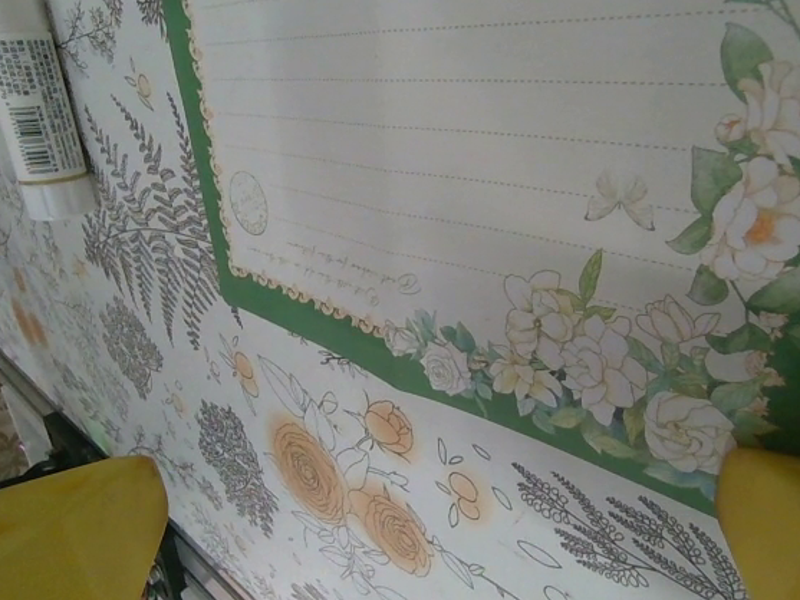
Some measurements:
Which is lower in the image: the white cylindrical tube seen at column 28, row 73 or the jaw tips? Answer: the jaw tips
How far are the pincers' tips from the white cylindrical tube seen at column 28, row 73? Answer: 222 mm
